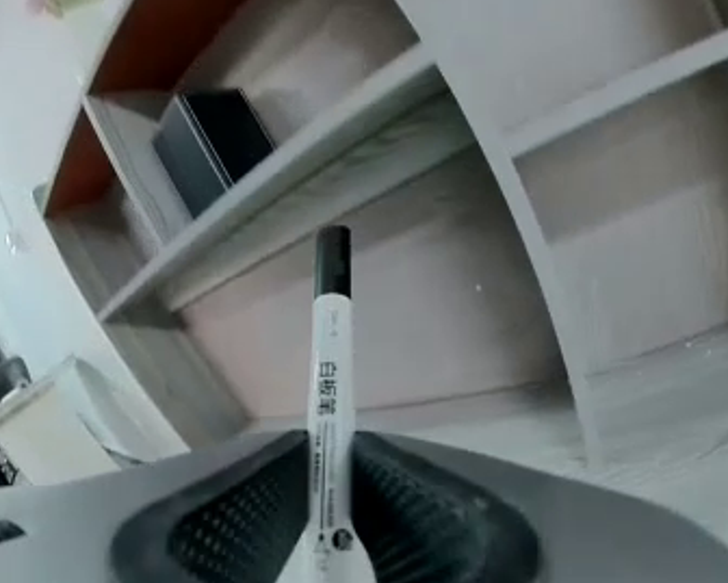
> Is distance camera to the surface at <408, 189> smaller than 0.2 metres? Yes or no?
No
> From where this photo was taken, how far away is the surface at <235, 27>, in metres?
About 0.282 metres
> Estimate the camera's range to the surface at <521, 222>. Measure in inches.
About 6.6 inches
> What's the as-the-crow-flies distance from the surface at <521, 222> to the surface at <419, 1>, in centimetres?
About 12.7 centimetres
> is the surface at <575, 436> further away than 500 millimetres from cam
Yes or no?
No
